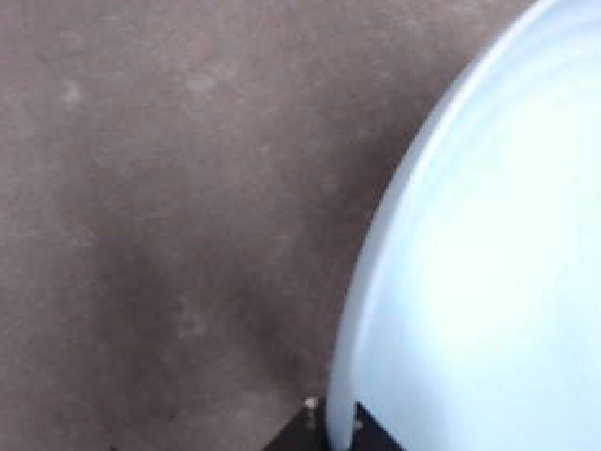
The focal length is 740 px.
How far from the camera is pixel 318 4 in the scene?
0.46 m

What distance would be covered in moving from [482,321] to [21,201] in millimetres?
296

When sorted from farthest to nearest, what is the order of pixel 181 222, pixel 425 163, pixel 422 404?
pixel 181 222
pixel 422 404
pixel 425 163

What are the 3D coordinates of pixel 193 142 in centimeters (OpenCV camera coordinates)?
(-5.8, -4.5, 41.0)

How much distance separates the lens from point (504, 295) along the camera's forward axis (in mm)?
162

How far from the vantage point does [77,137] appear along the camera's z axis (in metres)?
0.41

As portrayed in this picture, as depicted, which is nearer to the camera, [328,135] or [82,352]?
[82,352]

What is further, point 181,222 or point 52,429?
point 181,222

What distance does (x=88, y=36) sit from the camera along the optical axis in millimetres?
438

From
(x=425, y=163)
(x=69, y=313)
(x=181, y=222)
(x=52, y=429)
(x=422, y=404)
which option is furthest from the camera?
(x=181, y=222)

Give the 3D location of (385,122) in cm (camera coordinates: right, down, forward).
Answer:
(4.8, -5.8, 42.1)

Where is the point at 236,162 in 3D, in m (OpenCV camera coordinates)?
(-0.034, -0.034, 0.406)

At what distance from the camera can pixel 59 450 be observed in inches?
13.20

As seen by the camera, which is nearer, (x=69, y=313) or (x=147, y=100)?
(x=69, y=313)

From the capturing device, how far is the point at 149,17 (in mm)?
446

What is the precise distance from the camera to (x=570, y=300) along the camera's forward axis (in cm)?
17.2

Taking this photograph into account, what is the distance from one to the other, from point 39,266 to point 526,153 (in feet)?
0.92

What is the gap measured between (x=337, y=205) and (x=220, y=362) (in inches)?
4.12

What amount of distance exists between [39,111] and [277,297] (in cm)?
16.7

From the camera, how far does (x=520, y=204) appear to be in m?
0.16

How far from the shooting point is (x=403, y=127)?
42.0cm

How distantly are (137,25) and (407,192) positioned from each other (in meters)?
0.36

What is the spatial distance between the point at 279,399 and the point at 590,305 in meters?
0.20
